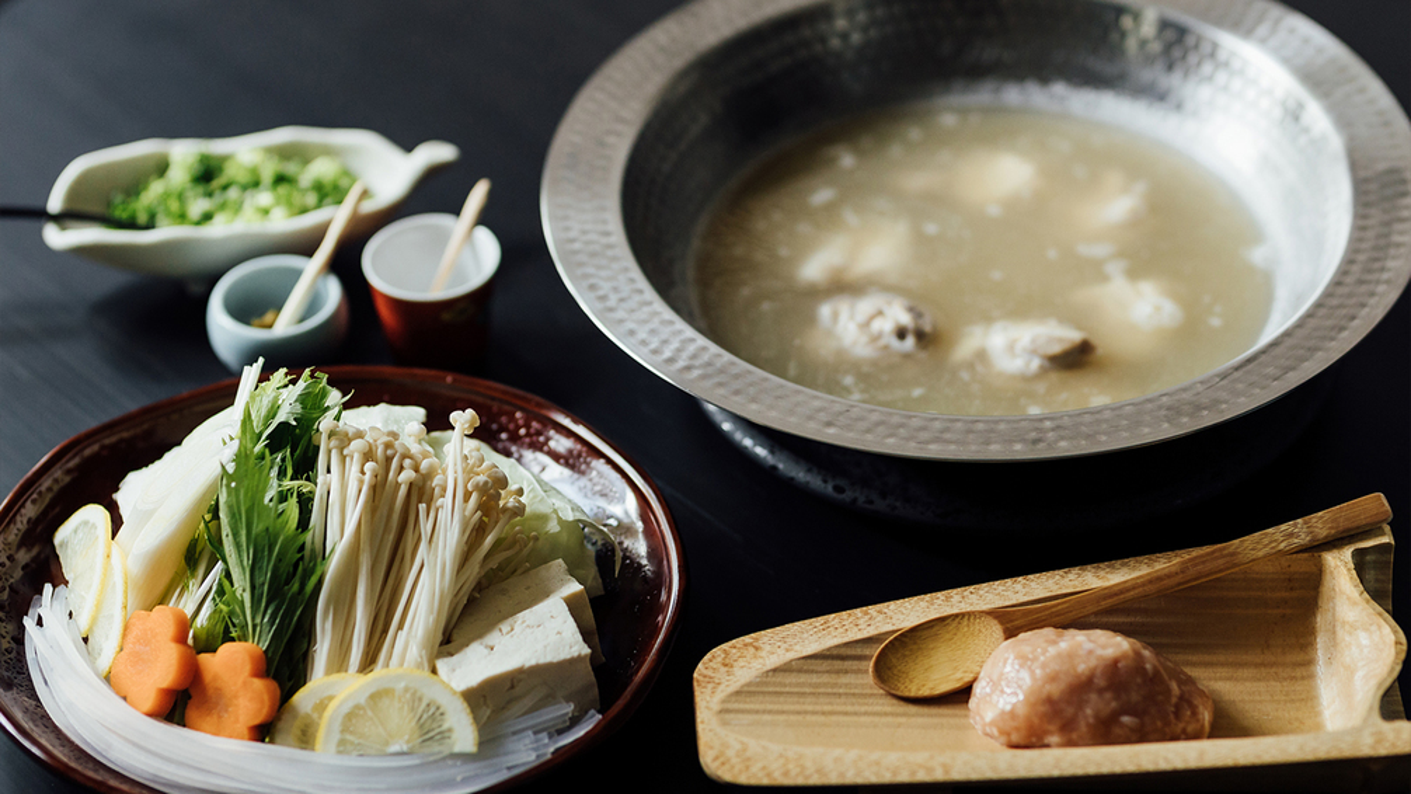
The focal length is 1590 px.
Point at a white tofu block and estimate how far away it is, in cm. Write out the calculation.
Pixel: (522, 662)
Edges: (436, 674), (591, 651)
Apparent size = sqrt((591 - 436)^2 + (674 - 651)^2) = 157 px
Actual size: about 4.9 cm
Distance from the camera = focal length * actual size / apparent size = 1590 * 4.9 / 157 = 49.6 cm
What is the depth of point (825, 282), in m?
0.727
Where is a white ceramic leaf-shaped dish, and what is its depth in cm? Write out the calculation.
Pixel: (240, 237)
Edges: (45, 226), (457, 156)
Apparent size = sqrt((457 - 45)^2 + (226 - 156)^2) = 418 px
Actual size: about 18.6 cm
Distance from the camera = focal length * actual size / apparent size = 1590 * 18.6 / 418 = 70.8 cm
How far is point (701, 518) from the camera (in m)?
0.626
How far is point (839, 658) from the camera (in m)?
0.521
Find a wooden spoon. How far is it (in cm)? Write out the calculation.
Pixel: (982, 629)
Edges: (873, 676), (1389, 507)
Apparent size = sqrt((1389 - 873)^2 + (676 - 507)^2) = 543 px
Actual size: about 18.2 cm
Distance from the camera = focal length * actual size / apparent size = 1590 * 18.2 / 543 = 53.3 cm
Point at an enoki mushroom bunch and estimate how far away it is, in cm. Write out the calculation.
Pixel: (403, 540)
Edges: (351, 671), (459, 411)
Apparent size = sqrt((459 - 351)^2 + (671 - 411)^2) = 282 px
Actual size: about 9.3 cm
Distance from the camera = focal length * actual size / apparent size = 1590 * 9.3 / 282 = 52.4 cm
